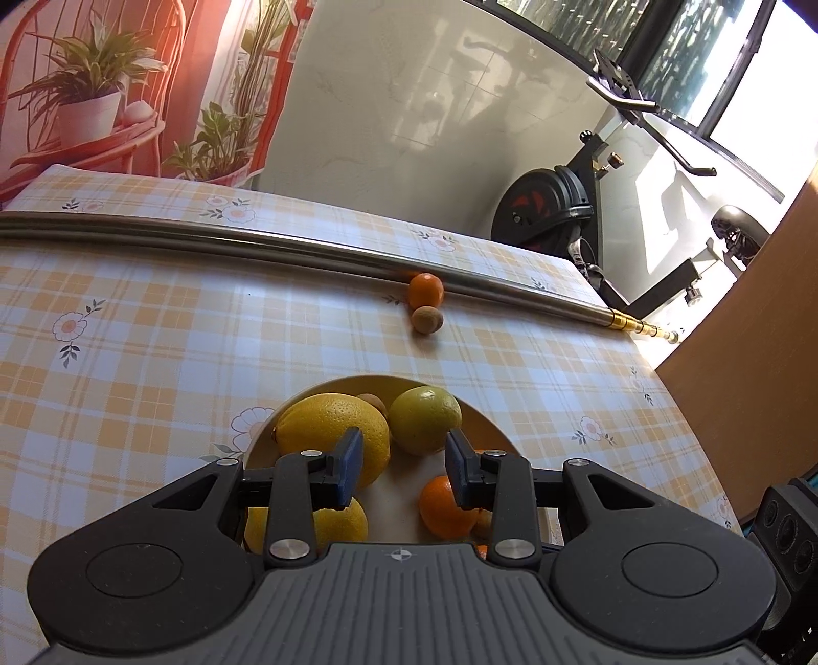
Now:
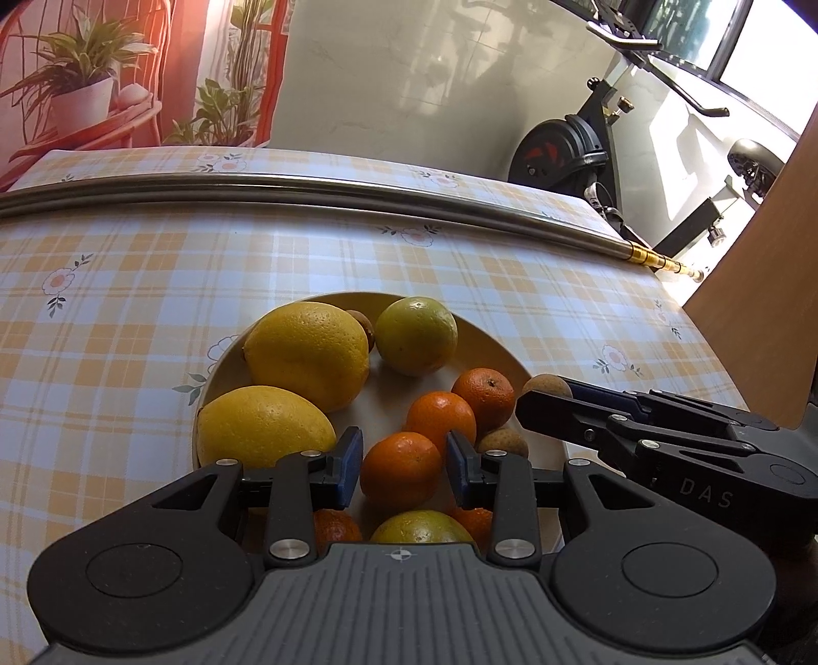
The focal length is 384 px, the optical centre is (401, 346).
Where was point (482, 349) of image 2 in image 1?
[478, 427]
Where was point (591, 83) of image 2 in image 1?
[583, 136]
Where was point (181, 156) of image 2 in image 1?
[189, 196]
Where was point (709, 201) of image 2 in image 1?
[689, 261]
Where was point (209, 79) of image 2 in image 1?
[213, 102]
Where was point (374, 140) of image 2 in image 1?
[365, 177]
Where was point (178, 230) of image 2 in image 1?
[192, 285]
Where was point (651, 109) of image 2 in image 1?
[639, 163]
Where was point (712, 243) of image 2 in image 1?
[688, 303]
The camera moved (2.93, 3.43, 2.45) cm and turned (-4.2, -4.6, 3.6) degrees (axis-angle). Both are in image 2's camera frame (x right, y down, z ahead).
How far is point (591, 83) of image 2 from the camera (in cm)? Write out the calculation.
In image 1: (583, 136)
Lens distortion: too large to triangulate
Depth ~ 92.7 cm
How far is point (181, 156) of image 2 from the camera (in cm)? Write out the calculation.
In image 1: (189, 196)
Lens distortion: too large to triangulate
Depth ~ 35.6 cm
